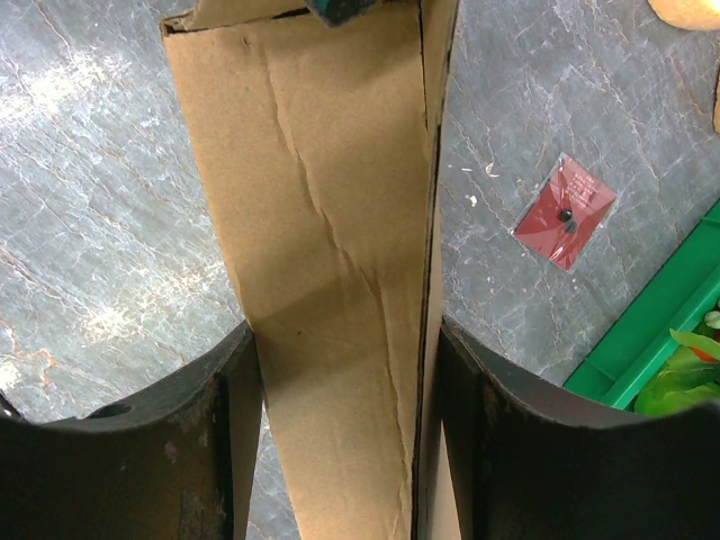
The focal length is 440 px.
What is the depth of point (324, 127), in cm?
10.3
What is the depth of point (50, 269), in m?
0.276
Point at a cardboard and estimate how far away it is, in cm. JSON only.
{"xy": [313, 141], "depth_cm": 10.4}
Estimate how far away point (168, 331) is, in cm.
30.3
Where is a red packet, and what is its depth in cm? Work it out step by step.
Position in the image: (560, 222)
Edge pixels: (539, 254), (590, 175)
Apparent span = √((590 − 539)² + (254 − 175)²) = 94 px
Real span ≈ 6.9 cm
Distance from the camera = focal length × real span / apparent span = 440 × 6.9 / 94 = 32.3 cm
